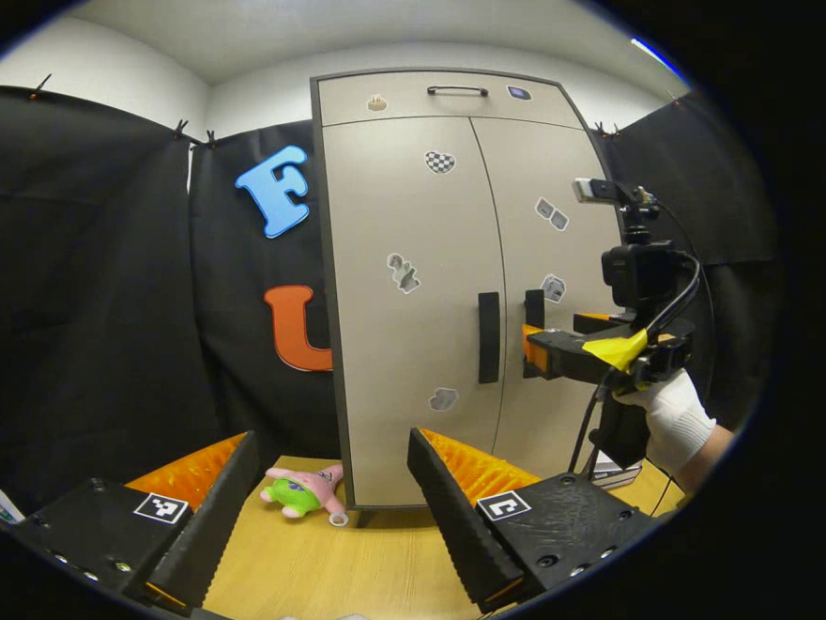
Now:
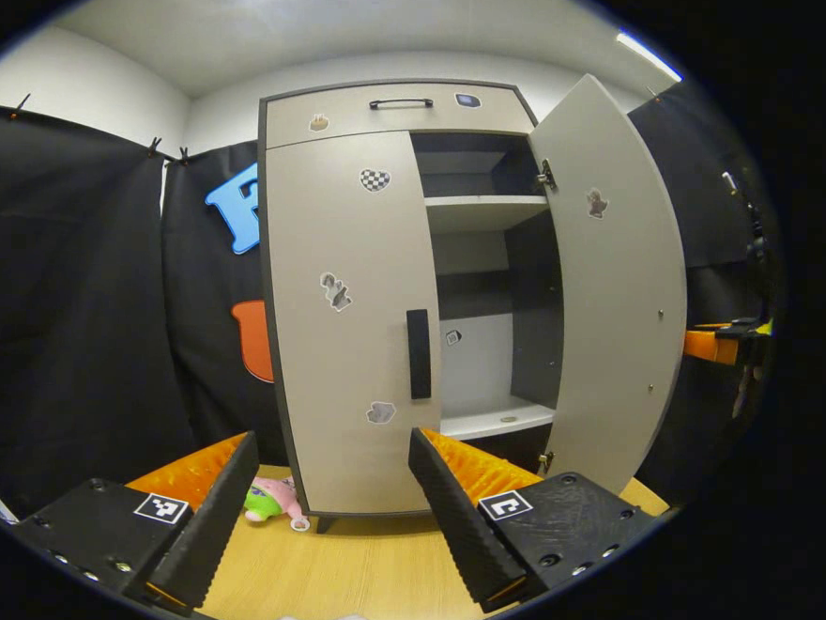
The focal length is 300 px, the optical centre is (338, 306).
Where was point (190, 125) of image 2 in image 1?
[211, 110]
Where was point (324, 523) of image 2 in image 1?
[365, 517]
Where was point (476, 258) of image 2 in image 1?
hidden
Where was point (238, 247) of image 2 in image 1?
[271, 231]
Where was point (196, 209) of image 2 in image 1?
[225, 193]
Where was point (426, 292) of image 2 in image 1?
[495, 275]
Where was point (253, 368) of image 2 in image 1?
[287, 357]
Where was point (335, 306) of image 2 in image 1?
[403, 288]
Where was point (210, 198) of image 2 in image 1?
[240, 181]
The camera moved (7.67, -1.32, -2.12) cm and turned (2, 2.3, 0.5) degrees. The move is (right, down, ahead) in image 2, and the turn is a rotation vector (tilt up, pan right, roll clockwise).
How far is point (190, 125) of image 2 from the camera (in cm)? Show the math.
Match in image 1: (211, 110)
Lens distortion: too large to triangulate
Depth by eye ≈ 116.4 cm
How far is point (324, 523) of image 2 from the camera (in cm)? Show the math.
Match in image 1: (365, 517)
Lens distortion: too large to triangulate
Depth by eye ≈ 54.8 cm
